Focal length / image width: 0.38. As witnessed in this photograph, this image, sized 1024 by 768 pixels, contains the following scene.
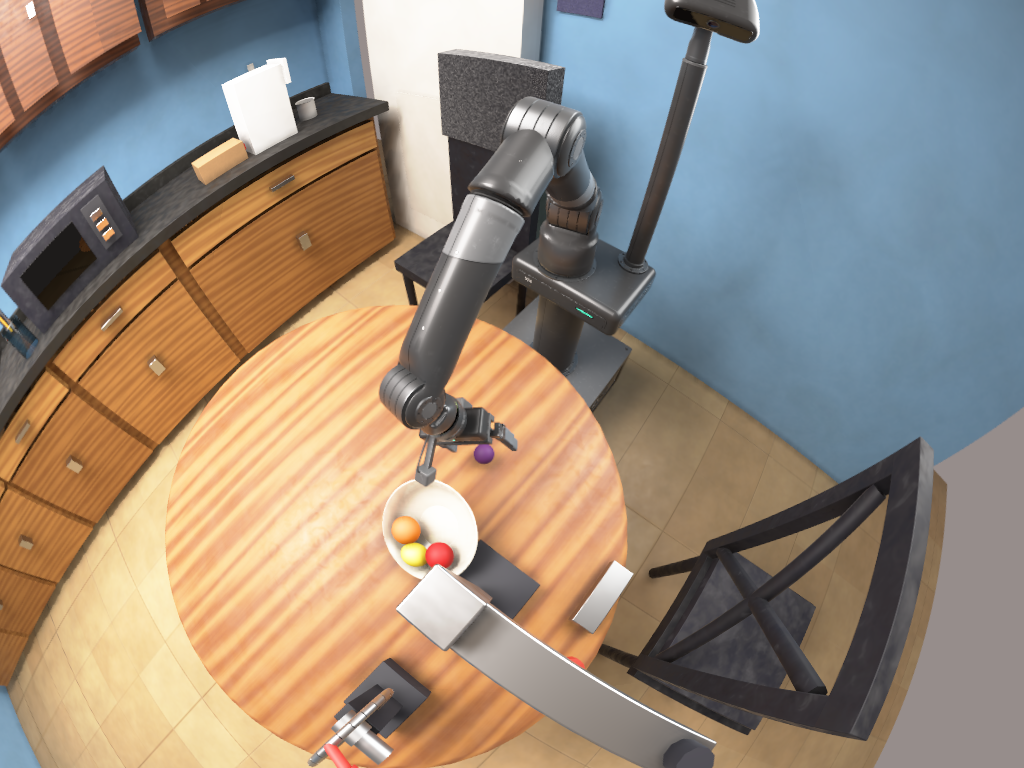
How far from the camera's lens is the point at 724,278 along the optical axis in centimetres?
136.0

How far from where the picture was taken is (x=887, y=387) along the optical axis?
1062 millimetres

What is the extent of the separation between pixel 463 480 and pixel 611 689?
61.4cm

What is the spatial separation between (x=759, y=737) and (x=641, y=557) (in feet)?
3.52

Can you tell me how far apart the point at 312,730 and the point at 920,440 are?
1.12 metres

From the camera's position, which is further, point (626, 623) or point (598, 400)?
point (598, 400)

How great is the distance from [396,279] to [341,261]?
0.33m

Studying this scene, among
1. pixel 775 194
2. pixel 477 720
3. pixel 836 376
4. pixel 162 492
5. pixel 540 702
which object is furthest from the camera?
pixel 162 492

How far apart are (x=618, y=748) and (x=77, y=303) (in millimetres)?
1876

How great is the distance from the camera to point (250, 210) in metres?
1.29

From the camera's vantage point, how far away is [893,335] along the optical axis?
3.080 ft

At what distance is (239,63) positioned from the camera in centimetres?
130.8

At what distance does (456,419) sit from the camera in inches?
21.92

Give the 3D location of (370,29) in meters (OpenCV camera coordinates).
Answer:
(-0.679, -1.701, 1.246)

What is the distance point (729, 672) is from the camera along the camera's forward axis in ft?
2.30

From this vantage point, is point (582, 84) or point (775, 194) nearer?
point (775, 194)

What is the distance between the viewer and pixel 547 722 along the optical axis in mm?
1042

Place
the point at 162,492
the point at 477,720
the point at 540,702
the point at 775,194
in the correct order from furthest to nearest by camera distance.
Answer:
1. the point at 162,492
2. the point at 775,194
3. the point at 477,720
4. the point at 540,702

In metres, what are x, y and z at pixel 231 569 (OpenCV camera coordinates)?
(-0.600, 0.397, 0.622)

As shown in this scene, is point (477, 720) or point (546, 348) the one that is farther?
point (546, 348)

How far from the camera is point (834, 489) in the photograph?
1.637 feet

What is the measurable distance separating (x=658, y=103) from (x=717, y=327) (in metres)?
0.96

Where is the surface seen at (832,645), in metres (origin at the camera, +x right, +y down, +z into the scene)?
(1.508, 1.231, 1.104)
